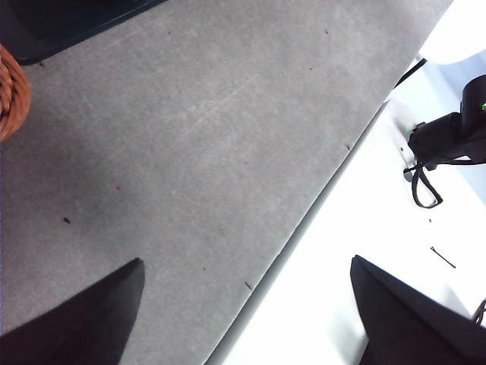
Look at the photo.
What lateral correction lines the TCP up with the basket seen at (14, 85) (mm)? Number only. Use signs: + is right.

-135

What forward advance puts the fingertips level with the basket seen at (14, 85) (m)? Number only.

0.100

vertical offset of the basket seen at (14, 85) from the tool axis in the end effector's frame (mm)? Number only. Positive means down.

-54

